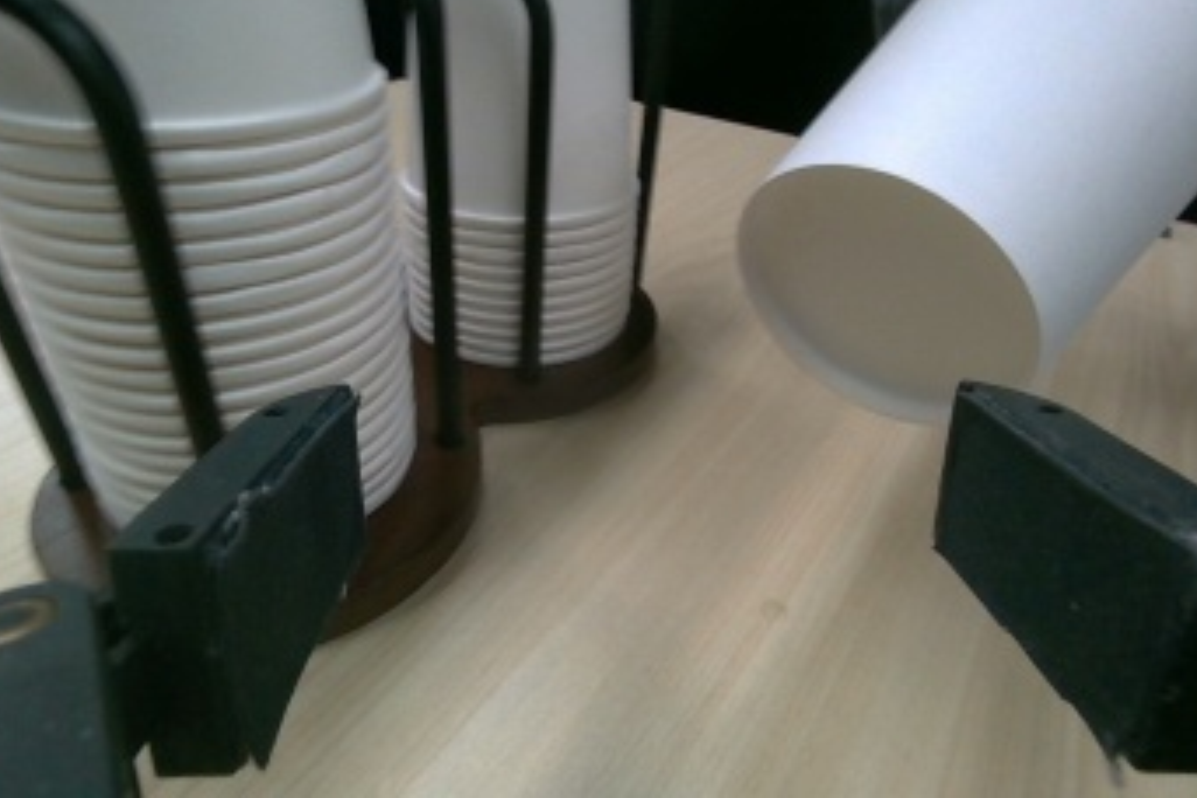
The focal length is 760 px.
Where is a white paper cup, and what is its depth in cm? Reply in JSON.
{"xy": [1006, 152], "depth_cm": 10.9}
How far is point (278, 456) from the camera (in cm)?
7.8
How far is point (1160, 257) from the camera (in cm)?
38.0
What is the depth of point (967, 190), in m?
0.11
